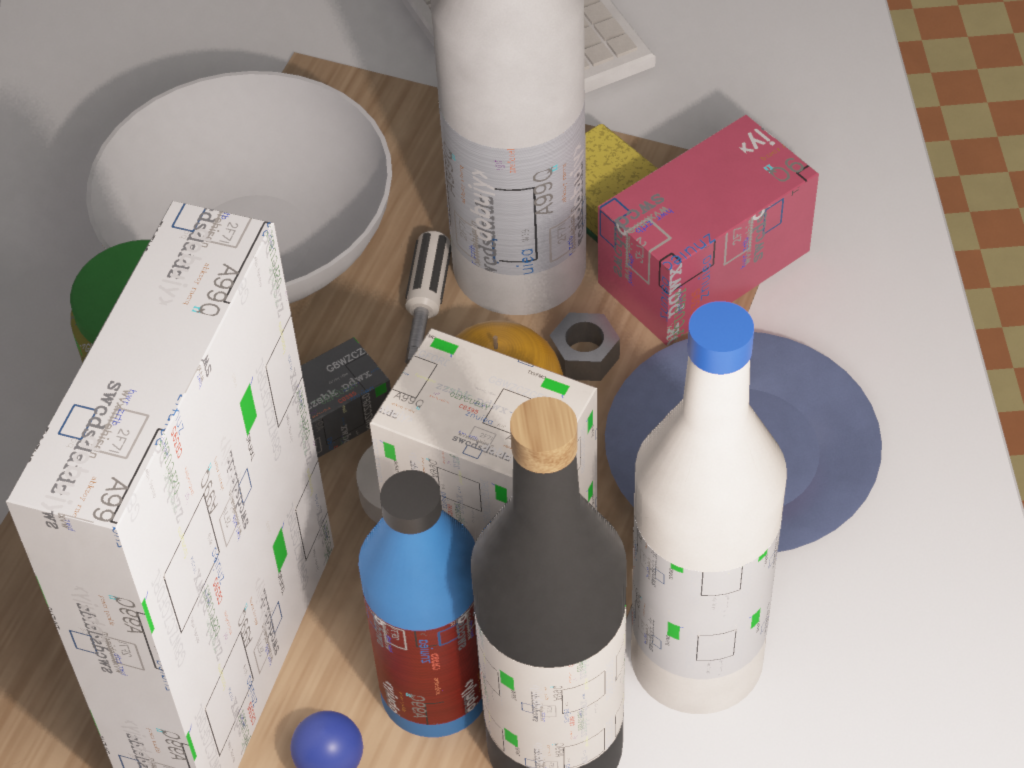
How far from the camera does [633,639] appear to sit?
46.04 inches

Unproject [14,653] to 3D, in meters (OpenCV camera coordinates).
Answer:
(-0.289, 0.156, 1.211)

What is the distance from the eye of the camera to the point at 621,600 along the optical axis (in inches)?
40.06

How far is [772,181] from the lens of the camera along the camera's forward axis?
131.3 cm

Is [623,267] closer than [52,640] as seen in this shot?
No

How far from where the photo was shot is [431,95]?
4.843 ft

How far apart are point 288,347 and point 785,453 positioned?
1.140ft

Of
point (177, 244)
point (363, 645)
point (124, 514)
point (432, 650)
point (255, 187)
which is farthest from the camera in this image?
point (255, 187)

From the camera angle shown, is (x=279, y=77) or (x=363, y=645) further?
(x=279, y=77)

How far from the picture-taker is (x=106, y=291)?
1.221 meters

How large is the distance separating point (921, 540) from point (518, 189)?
31.9 cm

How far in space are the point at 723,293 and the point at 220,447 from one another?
43.3 centimetres

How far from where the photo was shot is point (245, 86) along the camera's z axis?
1.411m

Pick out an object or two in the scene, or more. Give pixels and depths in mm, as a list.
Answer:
- bowl (250, 168): 1425 mm
- nut (585, 332): 1329 mm

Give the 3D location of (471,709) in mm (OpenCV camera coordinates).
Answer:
(-23, 181, 1162)

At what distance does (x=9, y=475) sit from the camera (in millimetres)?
1291

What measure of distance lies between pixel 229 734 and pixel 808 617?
339 mm

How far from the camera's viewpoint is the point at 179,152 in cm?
141.4
